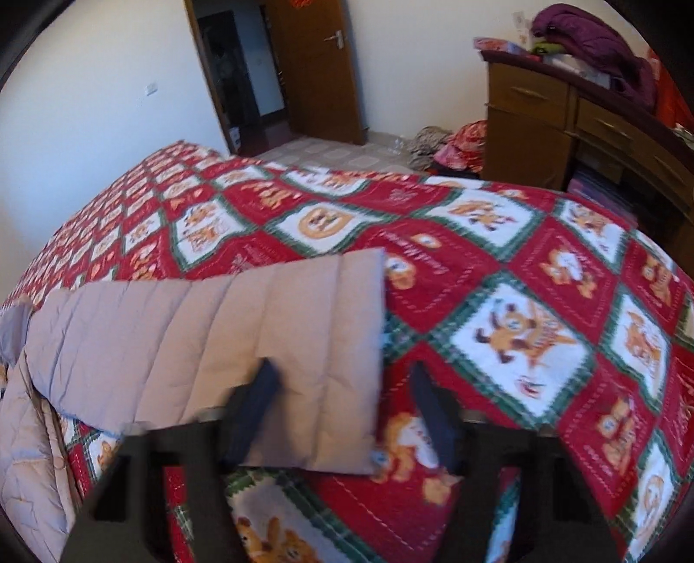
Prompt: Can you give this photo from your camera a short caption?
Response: Bedroom with a jacket laid out

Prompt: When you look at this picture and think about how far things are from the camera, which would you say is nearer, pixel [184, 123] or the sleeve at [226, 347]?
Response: The sleeve at [226, 347], it seems.

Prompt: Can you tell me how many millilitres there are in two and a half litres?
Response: There are 2,500 millilitres in two and a half litres.

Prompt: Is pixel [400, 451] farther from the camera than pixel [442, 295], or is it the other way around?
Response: My answer is pixel [442, 295].

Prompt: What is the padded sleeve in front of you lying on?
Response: The sleeve is lying on a bed with a patterned cover.

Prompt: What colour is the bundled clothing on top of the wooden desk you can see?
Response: Dark purple

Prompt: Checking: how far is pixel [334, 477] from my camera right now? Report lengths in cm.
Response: Approximately 11.4cm.

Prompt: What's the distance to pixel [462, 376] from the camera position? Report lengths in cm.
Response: About 13.4cm from the camera.

